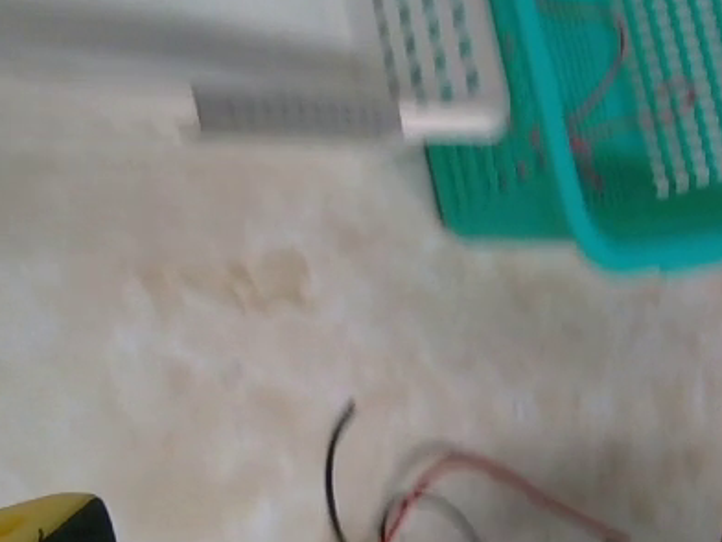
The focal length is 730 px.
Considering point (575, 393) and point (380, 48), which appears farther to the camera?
point (575, 393)

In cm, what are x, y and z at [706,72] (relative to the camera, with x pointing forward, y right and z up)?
(46.0, 22.7, 13.0)

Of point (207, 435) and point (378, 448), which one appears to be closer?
point (207, 435)

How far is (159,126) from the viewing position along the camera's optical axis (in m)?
0.212

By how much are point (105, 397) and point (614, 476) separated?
29.9 centimetres

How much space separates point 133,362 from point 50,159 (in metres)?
0.079

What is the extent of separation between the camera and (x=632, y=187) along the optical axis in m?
0.483

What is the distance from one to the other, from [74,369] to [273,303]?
0.084 metres

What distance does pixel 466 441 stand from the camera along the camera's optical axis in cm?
35.9

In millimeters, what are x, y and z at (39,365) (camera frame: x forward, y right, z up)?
(253, -109, -32)

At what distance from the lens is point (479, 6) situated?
11.89 inches

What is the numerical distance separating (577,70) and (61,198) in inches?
13.60

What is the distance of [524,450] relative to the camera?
38.1 cm

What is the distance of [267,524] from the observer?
0.289m

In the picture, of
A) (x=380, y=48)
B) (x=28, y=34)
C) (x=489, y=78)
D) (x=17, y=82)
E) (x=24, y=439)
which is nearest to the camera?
(x=17, y=82)

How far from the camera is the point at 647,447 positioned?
0.447 m

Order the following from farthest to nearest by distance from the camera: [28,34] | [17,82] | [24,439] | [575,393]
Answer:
[575,393] → [28,34] → [24,439] → [17,82]

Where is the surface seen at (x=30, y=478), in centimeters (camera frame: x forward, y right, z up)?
(24.4, -10.8, -6.8)

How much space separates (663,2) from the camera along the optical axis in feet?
1.559

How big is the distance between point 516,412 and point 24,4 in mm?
292

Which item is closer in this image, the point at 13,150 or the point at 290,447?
the point at 13,150

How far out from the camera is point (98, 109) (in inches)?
7.70

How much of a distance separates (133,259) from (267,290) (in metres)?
0.057
